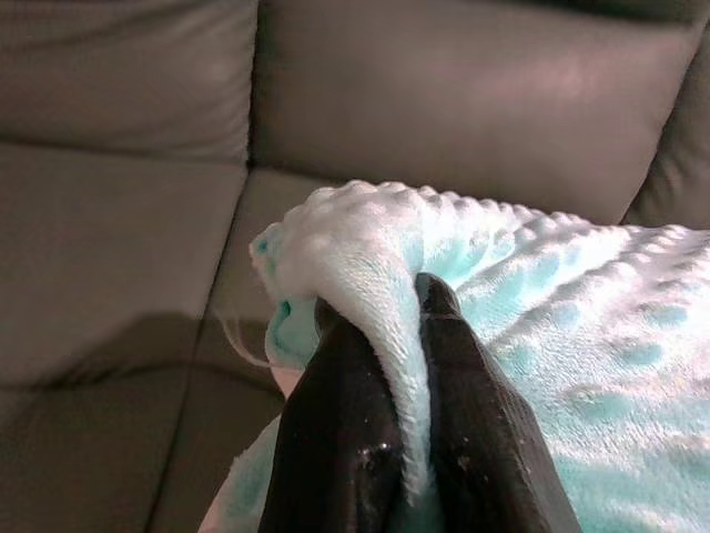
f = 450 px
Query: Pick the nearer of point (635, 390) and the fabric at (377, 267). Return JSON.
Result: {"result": "fabric at (377, 267)"}
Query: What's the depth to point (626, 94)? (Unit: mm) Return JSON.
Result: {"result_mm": 592}
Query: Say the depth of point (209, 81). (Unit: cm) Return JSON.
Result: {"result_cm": 55.8}
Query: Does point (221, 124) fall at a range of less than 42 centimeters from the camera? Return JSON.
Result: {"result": false}
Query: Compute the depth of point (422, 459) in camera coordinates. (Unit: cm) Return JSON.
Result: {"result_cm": 5.9}
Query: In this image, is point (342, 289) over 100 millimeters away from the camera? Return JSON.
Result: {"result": false}
